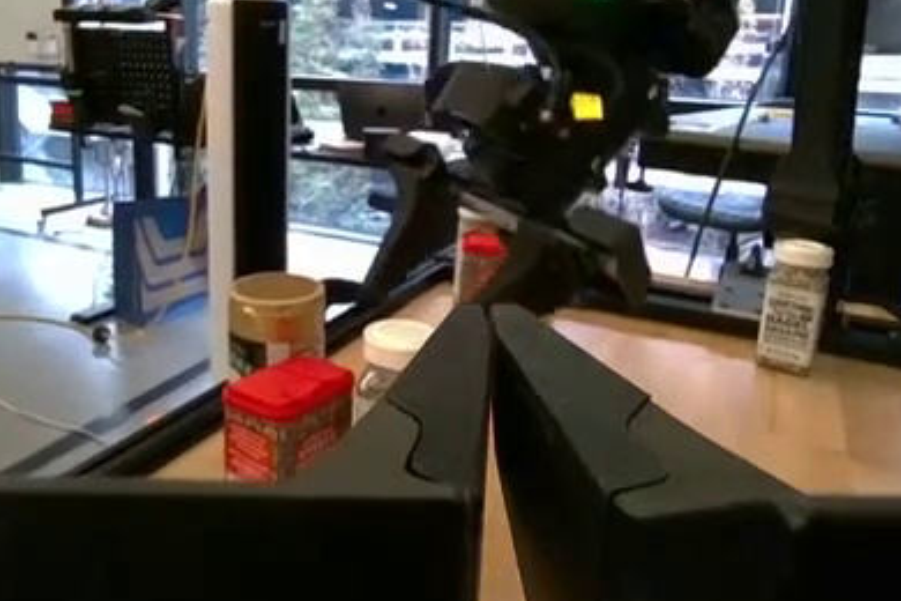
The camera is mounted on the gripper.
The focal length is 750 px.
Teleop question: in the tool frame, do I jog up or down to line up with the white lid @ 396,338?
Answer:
down
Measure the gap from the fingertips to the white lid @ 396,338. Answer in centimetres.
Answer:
roughly 29.1 centimetres
